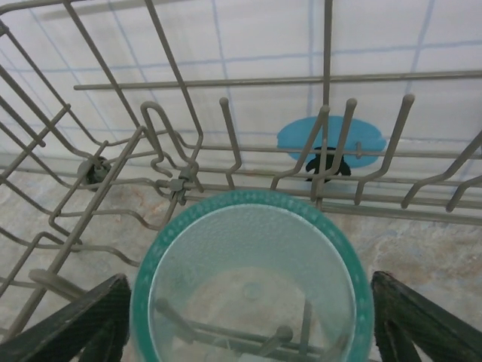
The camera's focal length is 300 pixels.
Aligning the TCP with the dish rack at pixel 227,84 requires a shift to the left.
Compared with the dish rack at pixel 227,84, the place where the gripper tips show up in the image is lower.
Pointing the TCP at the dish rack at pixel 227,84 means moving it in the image up.
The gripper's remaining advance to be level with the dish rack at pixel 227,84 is 17.3 cm.
